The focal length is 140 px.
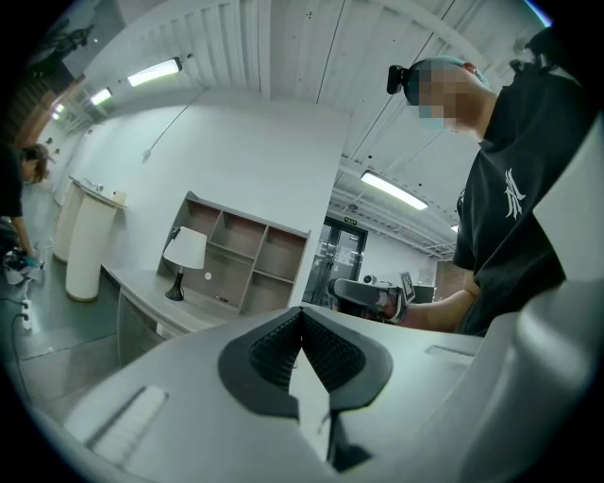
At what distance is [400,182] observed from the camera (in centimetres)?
207.5

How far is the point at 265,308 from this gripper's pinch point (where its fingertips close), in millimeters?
840

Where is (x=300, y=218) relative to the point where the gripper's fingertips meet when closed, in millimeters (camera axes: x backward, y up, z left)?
(-883, 205, 22)

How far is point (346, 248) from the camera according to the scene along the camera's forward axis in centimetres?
383.1

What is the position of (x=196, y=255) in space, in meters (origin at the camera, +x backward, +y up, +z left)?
(-0.578, -0.072, 0.497)

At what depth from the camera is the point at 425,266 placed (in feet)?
13.11

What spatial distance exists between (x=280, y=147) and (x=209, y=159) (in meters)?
0.62

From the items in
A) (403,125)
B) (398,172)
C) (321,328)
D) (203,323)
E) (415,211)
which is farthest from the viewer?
(415,211)

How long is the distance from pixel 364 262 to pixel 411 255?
6.024 feet

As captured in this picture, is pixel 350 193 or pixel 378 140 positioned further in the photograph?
pixel 350 193

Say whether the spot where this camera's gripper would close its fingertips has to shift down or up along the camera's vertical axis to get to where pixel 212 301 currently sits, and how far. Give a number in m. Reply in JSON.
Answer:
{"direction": "down", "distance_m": 0.314}

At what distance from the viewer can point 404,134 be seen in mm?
1286

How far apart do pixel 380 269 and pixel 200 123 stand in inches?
187.56

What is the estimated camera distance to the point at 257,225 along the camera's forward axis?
0.91 m

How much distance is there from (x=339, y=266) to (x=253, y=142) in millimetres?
3391

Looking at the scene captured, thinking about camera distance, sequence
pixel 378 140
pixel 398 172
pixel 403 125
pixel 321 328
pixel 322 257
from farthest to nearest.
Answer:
1. pixel 322 257
2. pixel 398 172
3. pixel 378 140
4. pixel 403 125
5. pixel 321 328

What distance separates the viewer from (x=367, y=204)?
9.296ft

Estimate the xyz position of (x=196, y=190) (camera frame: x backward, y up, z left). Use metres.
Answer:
(-0.929, 0.390, 0.825)

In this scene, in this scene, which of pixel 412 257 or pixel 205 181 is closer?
pixel 205 181

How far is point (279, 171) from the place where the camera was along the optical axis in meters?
1.05

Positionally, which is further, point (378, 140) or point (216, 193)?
point (378, 140)

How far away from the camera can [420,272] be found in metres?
3.93

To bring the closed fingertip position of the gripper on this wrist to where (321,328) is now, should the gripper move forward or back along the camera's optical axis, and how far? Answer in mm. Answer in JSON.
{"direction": "back", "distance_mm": 26}

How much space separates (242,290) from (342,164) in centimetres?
220.7

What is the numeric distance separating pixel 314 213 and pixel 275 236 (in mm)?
333

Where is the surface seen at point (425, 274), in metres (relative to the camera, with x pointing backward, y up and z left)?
(-3.943, -1.179, -4.210)

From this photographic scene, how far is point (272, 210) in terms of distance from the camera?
98.0 centimetres
